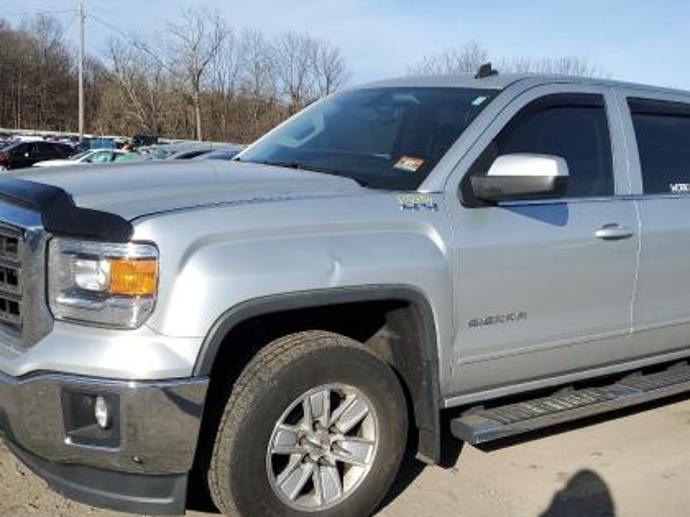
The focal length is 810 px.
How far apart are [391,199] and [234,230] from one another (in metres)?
0.74

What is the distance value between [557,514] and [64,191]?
2588 mm

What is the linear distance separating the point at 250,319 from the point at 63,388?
70cm

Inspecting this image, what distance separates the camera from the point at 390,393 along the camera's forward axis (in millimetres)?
3423

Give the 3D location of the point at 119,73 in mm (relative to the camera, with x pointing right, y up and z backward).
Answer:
(-14542, 11968, -54672)

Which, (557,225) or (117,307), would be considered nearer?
(117,307)

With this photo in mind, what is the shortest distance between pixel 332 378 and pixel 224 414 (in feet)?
1.47

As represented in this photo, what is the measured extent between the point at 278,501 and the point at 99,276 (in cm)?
111

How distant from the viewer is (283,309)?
3090mm

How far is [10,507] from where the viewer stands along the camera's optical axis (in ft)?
12.0

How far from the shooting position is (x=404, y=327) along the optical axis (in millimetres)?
3543

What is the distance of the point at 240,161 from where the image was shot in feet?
14.4

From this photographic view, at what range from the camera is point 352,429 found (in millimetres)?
3468

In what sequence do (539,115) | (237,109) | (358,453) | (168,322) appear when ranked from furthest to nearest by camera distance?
(237,109) > (539,115) > (358,453) > (168,322)

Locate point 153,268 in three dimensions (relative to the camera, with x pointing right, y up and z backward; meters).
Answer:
(-0.66, -0.04, -2.89)

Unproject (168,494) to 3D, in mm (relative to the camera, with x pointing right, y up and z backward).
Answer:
(-647, -870, -2994)

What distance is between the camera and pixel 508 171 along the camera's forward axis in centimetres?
349

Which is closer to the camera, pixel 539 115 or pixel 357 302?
pixel 357 302

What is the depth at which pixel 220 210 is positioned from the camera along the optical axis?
3045mm

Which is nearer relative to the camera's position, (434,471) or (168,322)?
(168,322)

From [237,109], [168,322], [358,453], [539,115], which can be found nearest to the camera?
[168,322]

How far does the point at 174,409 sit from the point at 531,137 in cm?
220

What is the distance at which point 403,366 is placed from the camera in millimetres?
3621
